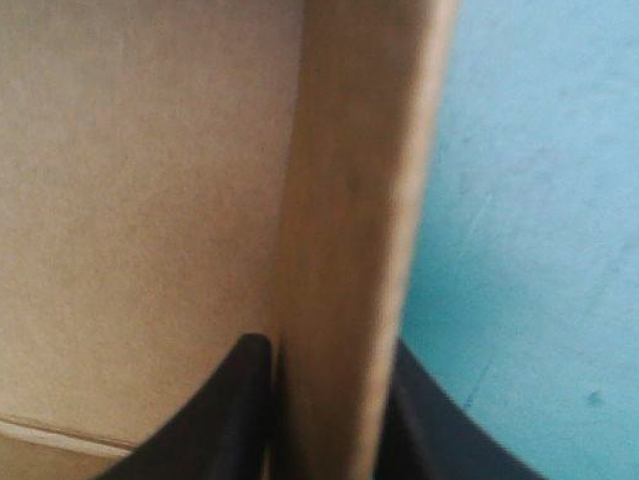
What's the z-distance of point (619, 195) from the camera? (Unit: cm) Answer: 18.2 centimetres.
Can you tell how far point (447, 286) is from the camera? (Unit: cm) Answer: 19.0 centimetres.
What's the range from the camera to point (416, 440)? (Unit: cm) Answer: 8.5 centimetres.
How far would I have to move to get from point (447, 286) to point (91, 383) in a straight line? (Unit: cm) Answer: 11.6 centimetres.
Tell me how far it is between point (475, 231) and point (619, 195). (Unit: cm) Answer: 4.2 centimetres.
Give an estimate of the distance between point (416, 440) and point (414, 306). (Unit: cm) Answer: 10.9 centimetres.
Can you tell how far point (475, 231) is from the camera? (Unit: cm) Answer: 18.8 centimetres.
